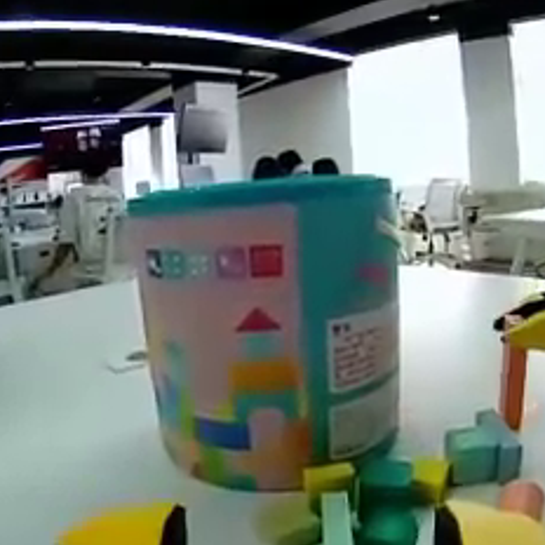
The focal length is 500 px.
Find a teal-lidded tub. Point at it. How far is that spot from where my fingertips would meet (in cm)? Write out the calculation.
Where the fingertips would meet: pixel (287, 486), depth ~ 12.4 cm
Teal-lidded tub: pixel (268, 276), depth ~ 28.7 cm
Forward = object depth - fingertip depth = 28.7 - 12.4 = 16.3 cm
Right of the fingertips ~ -1.4 cm
Down from the fingertips ~ -6.2 cm
Total distance = sqrt(forward**2 + right**2 + down**2) = sqrt(16.3**2 + (-1.4)**2 + (-6.2)**2) = 17.5 cm
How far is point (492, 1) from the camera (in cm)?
429.9
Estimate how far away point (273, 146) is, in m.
6.559
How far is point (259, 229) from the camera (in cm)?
28.0
